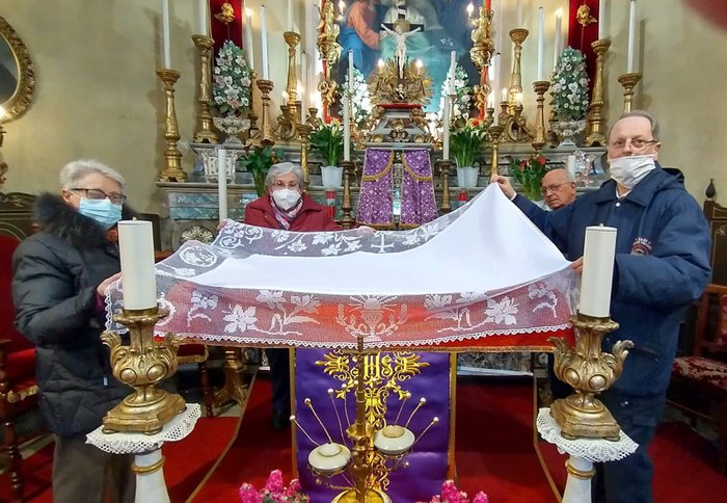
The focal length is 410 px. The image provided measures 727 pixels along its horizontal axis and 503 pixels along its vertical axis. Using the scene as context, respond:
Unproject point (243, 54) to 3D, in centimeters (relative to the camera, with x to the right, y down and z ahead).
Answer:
(-122, -199, 414)

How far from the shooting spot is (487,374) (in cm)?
339

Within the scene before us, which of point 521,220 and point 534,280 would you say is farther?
point 521,220

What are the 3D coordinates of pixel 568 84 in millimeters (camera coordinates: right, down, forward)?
(1975, -1605, 3932)

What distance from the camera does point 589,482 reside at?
2.82ft

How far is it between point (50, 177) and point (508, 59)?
4612 millimetres

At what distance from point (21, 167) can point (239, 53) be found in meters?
2.12

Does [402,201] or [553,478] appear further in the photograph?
[402,201]

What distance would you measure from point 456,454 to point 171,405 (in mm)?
2107

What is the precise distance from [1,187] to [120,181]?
7.52 ft

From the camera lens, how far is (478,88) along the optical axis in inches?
172

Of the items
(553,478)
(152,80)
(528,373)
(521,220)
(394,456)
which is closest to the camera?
(394,456)

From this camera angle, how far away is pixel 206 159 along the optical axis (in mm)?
3838

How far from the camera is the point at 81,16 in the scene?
3455 mm

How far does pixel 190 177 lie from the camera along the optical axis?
12.8 feet

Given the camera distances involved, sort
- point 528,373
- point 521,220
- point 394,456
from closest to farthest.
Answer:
point 394,456 < point 521,220 < point 528,373

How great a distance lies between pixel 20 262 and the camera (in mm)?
1449

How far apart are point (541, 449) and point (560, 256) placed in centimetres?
196

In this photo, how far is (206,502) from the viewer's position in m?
2.05

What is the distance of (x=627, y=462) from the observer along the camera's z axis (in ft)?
4.63

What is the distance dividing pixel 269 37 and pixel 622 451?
4936 mm

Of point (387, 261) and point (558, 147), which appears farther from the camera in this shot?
point (558, 147)

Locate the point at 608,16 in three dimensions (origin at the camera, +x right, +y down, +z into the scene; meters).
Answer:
(2.40, -2.31, 4.00)
